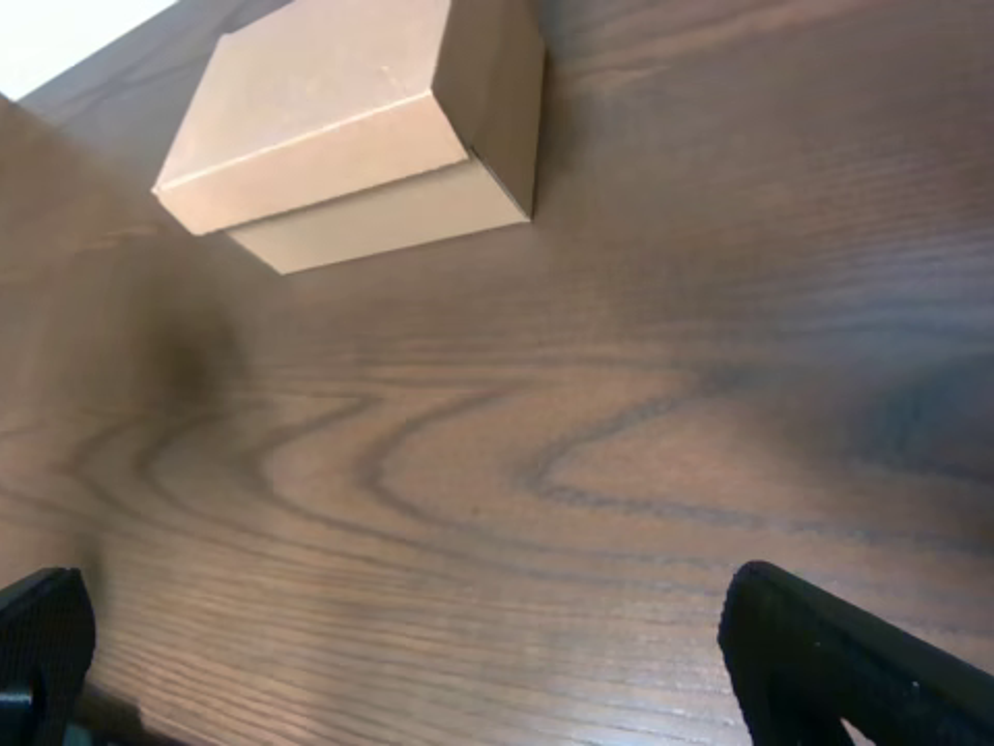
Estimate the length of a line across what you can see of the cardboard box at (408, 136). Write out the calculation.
True size ≈ 21.3 cm
Edge pixels: (177, 136), (537, 136)
Size in pixels = 537 - 177 = 360 px
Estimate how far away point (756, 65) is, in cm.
33.0
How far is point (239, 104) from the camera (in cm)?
38.3
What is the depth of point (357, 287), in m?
0.432
